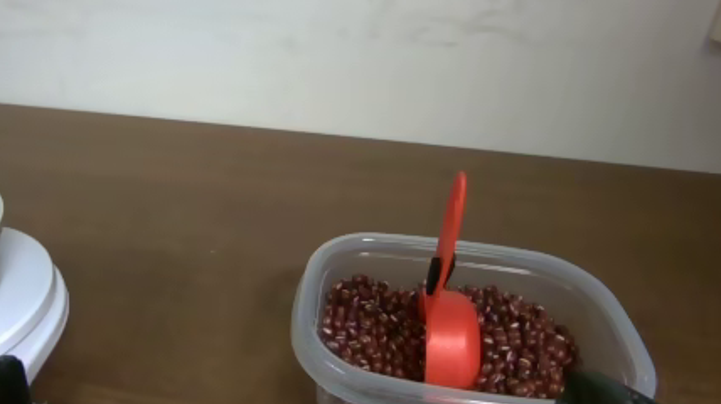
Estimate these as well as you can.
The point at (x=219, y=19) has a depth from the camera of 57.0cm.
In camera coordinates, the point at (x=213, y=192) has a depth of 48.6cm.
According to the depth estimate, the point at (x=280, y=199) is 48.7cm from the camera.
